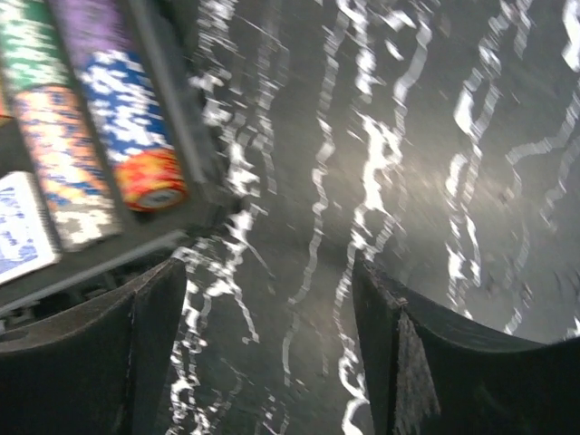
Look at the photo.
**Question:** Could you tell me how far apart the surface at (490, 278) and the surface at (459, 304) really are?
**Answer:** 1.0 inches

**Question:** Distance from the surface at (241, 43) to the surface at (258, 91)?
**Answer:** 1.5 inches

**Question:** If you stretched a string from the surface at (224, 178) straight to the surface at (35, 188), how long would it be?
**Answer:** 5.1 inches

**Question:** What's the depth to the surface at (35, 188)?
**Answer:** 10.6 inches

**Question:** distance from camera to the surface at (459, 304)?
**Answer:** 10.3 inches

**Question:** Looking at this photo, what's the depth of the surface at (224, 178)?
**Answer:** 10.9 inches

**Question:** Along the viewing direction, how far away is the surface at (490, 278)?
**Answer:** 10.1 inches

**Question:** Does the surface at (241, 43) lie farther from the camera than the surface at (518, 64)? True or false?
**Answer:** true

